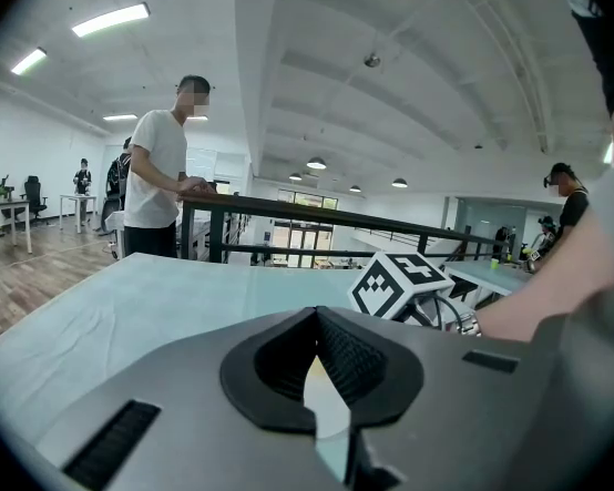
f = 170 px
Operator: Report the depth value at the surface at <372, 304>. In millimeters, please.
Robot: 153 millimeters.
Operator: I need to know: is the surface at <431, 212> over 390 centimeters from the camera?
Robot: Yes.
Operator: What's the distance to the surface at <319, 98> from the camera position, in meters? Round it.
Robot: 2.80 meters.
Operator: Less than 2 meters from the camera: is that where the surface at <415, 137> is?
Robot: No.
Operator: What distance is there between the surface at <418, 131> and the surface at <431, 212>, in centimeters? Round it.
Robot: 282 centimeters.
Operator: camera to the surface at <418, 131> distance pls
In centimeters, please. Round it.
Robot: 324 centimeters.
